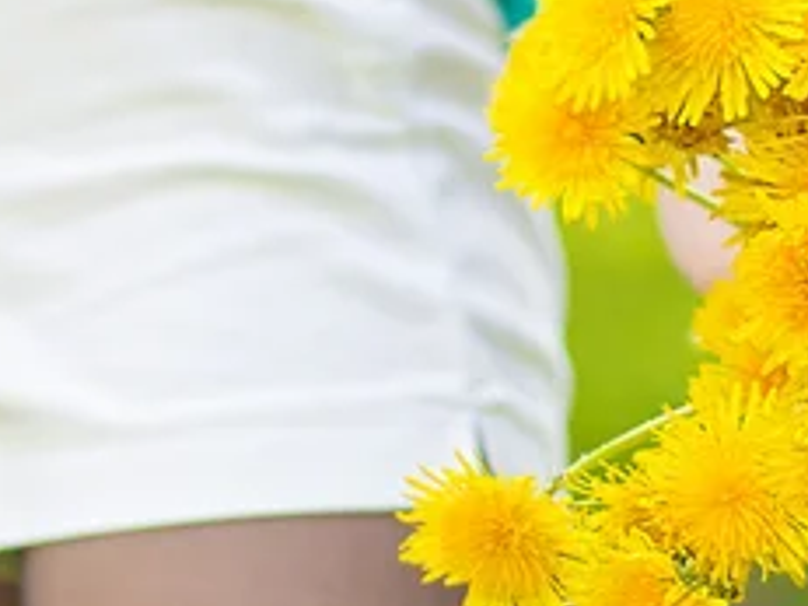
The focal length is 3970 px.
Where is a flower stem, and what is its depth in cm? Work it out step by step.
Position in the image: (620, 446)
Edge pixels: (554, 485), (690, 404)
Size in pixels = sqrt((690 - 554)^2 + (485 - 404)^2) = 158 px
Real size: about 4.0 cm
Depth = focal length * real size / size in pixels = 3970 * 4.0 / 158 = 100.5 cm
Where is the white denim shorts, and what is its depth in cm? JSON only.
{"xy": [113, 201], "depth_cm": 124.5}
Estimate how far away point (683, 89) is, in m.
0.971
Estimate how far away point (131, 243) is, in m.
1.238
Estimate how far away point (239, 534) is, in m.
1.217
